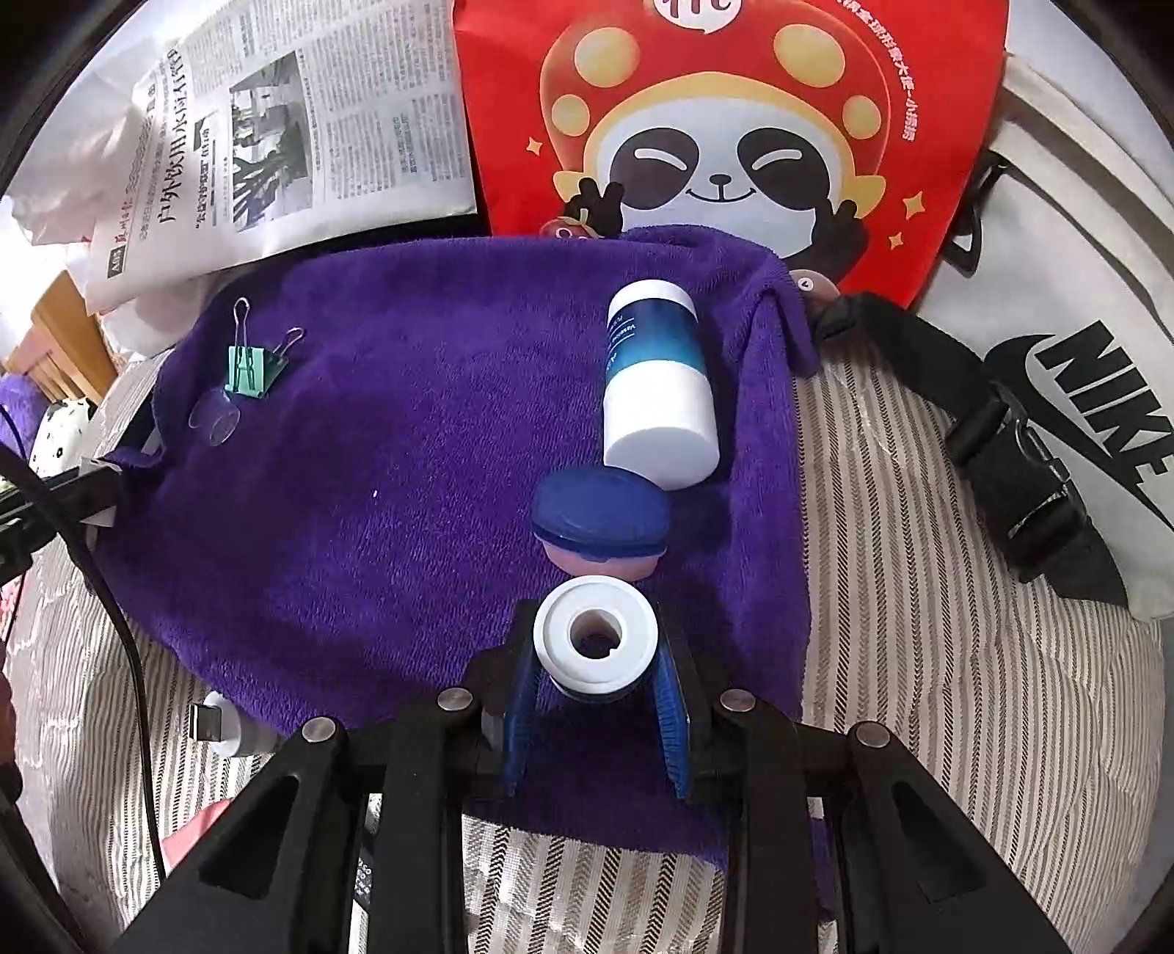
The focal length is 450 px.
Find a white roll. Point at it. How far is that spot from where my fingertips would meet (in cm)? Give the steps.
Where the fingertips would meet: at (600, 622), depth ≈ 12.9 cm
White roll: at (596, 630), depth ≈ 11.1 cm
Ahead = object depth − fingertip depth = 11.1 − 12.9 = -1.8 cm
Right of the fingertips ≈ -0.1 cm
Down from the fingertips ≈ -0.3 cm
Straight-line distance = √(ahead² + right² + down²) = √((-1.8)² + (-0.1)² + (-0.3)²) = 1.8 cm
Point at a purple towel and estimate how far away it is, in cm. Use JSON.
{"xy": [332, 561], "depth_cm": 14.3}
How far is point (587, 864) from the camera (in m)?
0.097
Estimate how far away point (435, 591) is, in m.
0.137
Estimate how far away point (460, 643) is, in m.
0.129
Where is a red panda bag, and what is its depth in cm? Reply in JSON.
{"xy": [703, 140], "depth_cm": 13.7}
